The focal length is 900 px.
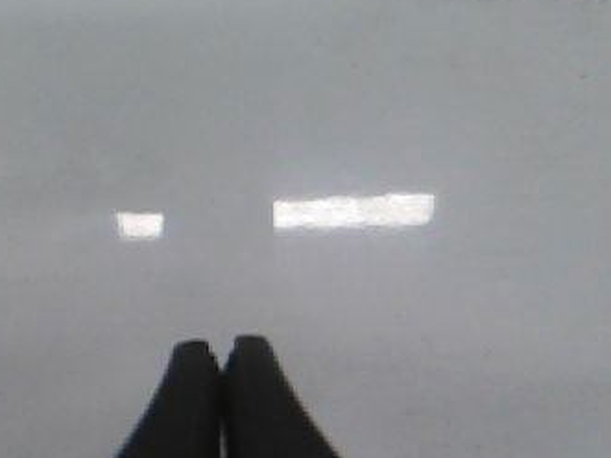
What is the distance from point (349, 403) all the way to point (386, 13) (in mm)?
79

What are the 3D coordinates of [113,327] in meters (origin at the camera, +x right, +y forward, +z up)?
(-0.038, 0.180, -0.020)

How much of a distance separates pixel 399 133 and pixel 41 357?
0.085 metres

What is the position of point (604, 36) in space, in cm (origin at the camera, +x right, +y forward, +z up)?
(6.0, 18.8, 3.9)

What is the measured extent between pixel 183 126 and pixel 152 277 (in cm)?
3.1

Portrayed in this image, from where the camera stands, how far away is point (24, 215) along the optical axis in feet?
0.580

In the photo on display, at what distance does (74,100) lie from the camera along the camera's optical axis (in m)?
0.177

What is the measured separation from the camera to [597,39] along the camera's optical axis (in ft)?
0.615

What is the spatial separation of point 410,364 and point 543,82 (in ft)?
0.207

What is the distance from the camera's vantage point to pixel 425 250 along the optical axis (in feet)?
0.611

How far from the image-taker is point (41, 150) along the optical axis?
0.580ft

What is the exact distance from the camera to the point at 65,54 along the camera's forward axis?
0.175 metres

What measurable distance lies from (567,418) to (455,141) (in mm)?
59

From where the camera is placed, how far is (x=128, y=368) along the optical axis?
7.10 inches

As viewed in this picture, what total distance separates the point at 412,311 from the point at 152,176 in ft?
0.193

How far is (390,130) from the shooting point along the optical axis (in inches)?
7.27

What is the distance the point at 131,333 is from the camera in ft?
0.591

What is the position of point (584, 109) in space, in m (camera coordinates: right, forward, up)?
(0.056, 0.188, 0.024)
